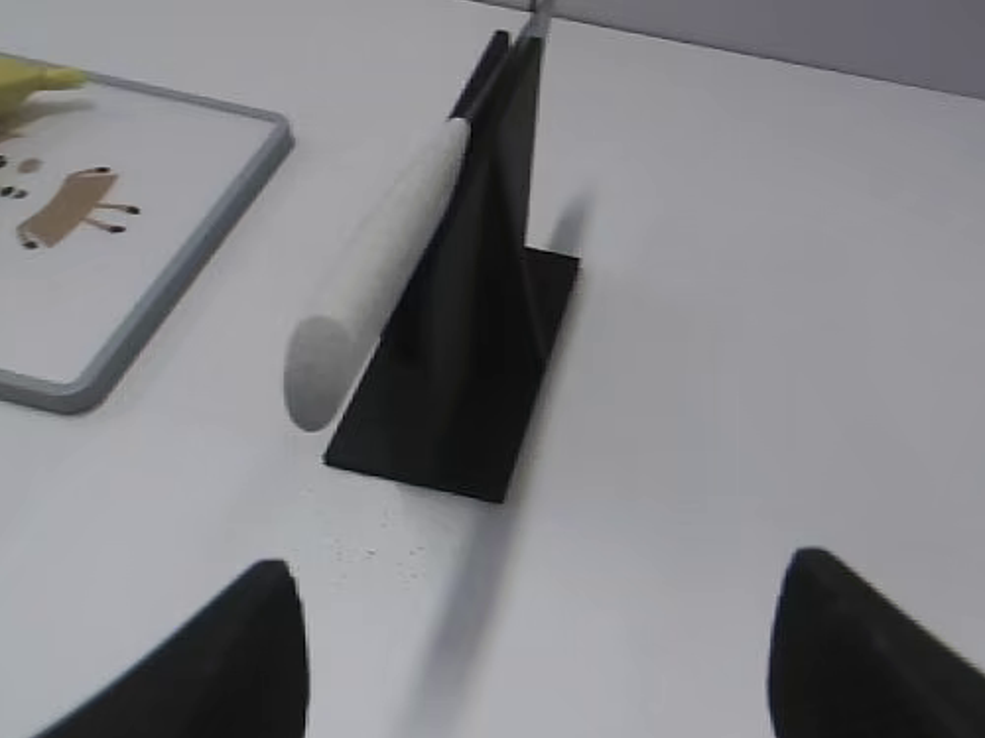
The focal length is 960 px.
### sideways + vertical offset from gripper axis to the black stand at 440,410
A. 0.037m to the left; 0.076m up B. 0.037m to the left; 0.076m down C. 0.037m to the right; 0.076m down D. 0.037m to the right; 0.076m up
B

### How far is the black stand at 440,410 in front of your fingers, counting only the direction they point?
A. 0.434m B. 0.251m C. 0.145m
B

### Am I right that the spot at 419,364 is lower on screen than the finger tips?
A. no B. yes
A

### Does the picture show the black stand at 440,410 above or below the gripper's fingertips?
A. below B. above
B

